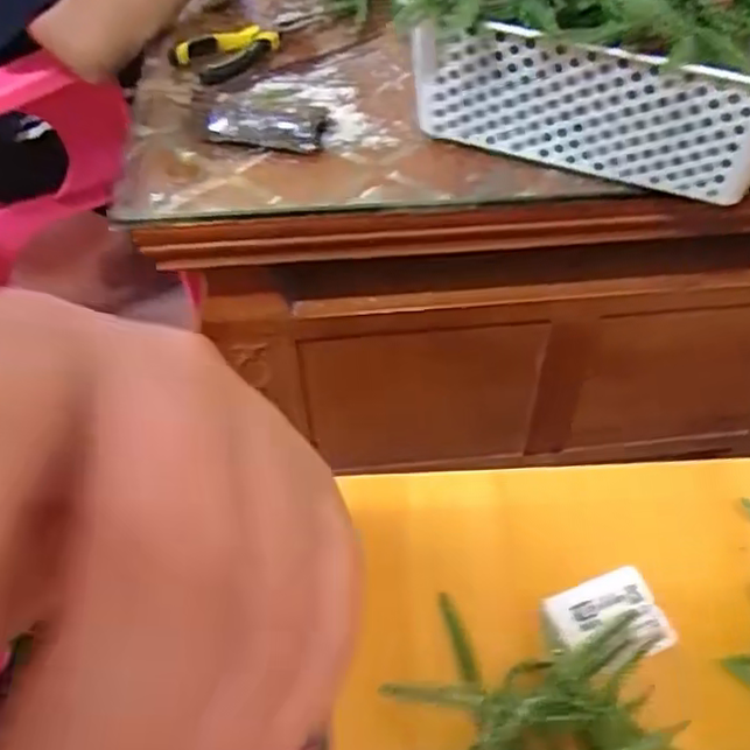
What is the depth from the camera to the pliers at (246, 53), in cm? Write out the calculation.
Edge pixels: (176, 68), (307, 24)
Physical size across the line of sight ≈ 13.5 cm
Size in the image = sqrt((307 - 176)^2 + (68 - 24)^2) = 138 px
Focal length ≈ 760 px
Distance = focal length * physical size / size in the image = 760 * 13.5 / 138 = 74.3 cm
